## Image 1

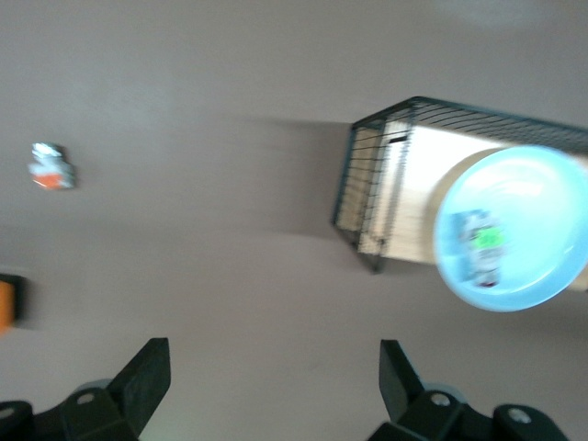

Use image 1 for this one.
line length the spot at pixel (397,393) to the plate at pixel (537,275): 38.8 cm
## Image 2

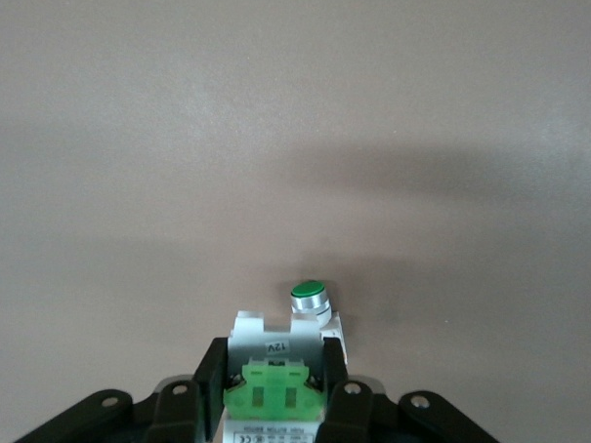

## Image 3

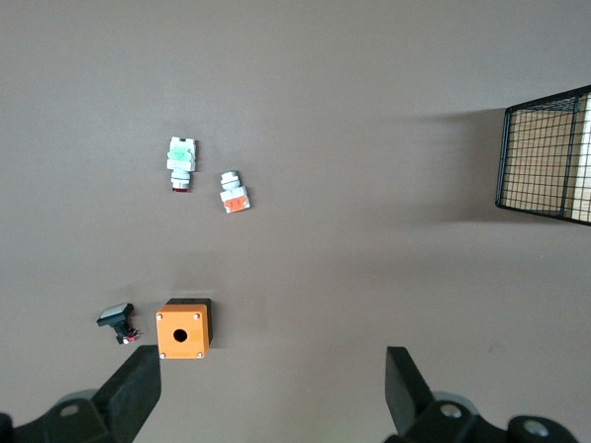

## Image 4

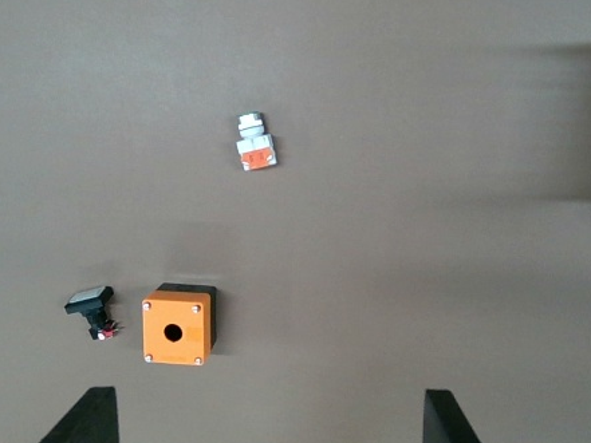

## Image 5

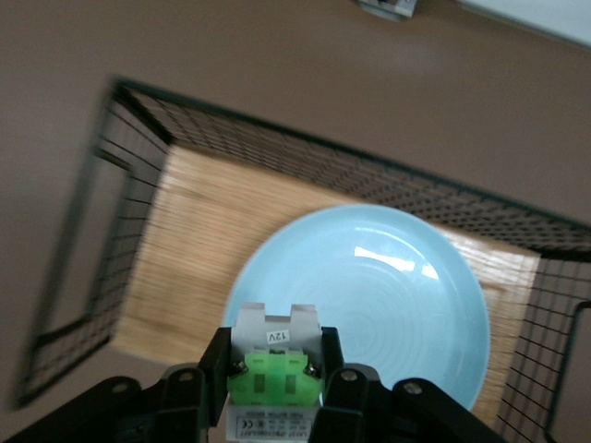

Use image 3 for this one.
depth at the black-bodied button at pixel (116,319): 62.2 cm
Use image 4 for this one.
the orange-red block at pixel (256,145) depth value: 58.3 cm
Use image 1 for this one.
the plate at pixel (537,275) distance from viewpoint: 41.8 cm
